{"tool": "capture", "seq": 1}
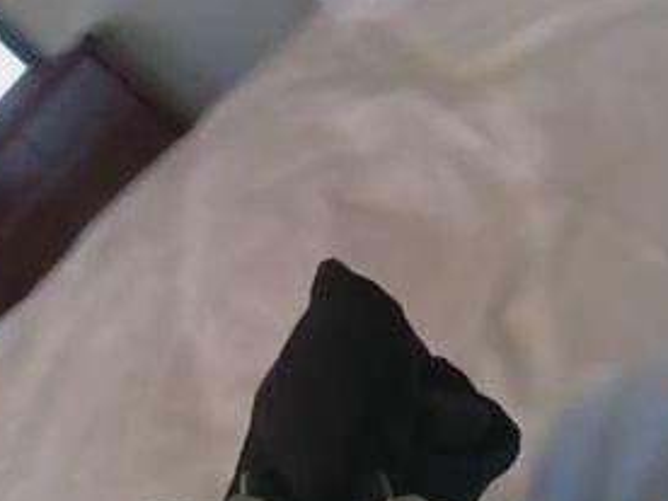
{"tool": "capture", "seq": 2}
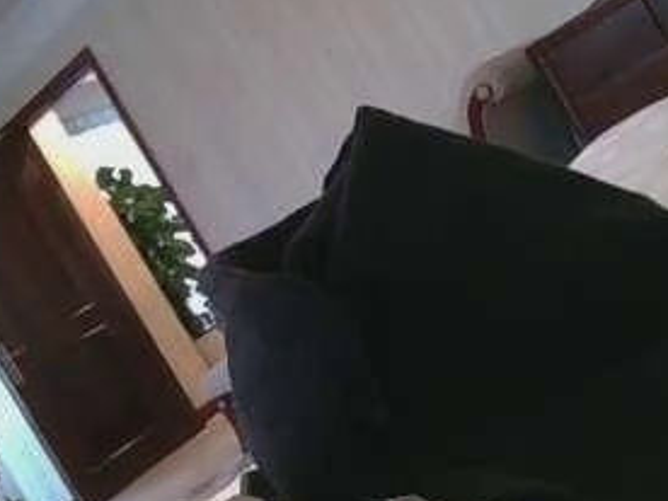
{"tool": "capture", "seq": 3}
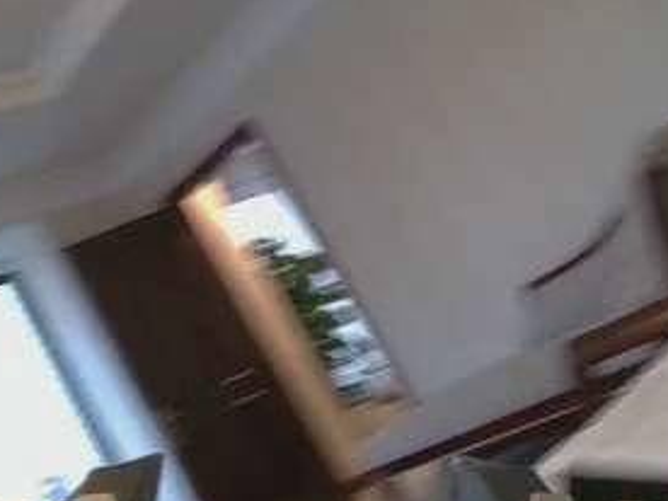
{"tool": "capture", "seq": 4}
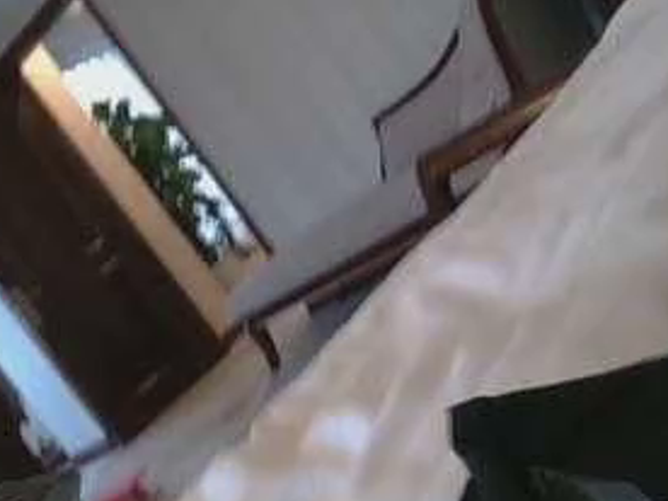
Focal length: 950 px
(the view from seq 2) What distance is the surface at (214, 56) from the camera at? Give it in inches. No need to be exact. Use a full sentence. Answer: The distance between the camera and the surface at (214, 56) comes out to 175 inches.
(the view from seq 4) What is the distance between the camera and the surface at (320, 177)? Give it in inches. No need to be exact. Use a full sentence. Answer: The distance between the lens and the surface at (320, 177) is 175 inches.
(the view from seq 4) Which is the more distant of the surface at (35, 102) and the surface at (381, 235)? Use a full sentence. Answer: Between the surface at (35, 102) and the surface at (381, 235), the greater distance from the camera belongs to the surface at (35, 102).
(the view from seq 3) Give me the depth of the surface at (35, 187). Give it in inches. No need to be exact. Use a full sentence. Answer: The z-distance from the camera to the surface at (35, 187) is 199 inches.
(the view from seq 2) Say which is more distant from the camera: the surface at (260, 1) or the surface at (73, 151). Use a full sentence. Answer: Looking at the surface at (260, 1) and the surface at (73, 151), the one further back is the surface at (73, 151).
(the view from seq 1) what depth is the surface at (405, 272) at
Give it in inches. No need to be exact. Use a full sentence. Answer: The distance between the camera and the surface at (405, 272) comes out to 21 inches.
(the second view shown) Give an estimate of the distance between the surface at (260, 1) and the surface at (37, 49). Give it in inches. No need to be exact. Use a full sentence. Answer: As the crow flies, the surface at (260, 1) to the surface at (37, 49) is 57 inches.
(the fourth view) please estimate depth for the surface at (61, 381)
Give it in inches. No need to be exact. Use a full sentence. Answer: The surface at (61, 381) is at a depth of 188 inches.
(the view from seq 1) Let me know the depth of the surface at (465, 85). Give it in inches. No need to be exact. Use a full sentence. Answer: The distance between the camera and the surface at (465, 85) comes out to 26 inches.
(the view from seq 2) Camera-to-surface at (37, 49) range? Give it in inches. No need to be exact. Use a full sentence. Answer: Relative to the camera, the surface at (37, 49) sits at a depth of 195 inches.
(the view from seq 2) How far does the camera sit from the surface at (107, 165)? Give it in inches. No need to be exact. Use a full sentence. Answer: From the lens, the surface at (107, 165) is about 207 inches away.
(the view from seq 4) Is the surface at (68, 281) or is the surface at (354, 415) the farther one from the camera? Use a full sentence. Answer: Between the surface at (68, 281) and the surface at (354, 415), the object deeper in the scene is the surface at (68, 281).
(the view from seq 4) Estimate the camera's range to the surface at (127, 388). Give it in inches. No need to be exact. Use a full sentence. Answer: The camera sees the surface at (127, 388) at a depth of 197 inches.
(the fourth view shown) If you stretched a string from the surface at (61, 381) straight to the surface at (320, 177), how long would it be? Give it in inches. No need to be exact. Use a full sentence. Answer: From the surface at (61, 381) to the surface at (320, 177) it is 67 inches.
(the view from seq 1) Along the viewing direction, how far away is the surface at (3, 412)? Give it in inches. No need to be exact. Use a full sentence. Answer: From the lens, the surface at (3, 412) is about 41 inches away.
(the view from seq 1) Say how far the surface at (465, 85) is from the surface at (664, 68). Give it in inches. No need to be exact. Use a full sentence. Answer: Going straight from the surface at (465, 85) to the surface at (664, 68) covers 8 inches.
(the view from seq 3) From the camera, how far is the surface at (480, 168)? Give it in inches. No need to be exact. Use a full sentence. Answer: The distance from the camera to the surface at (480, 168) is 166 inches.
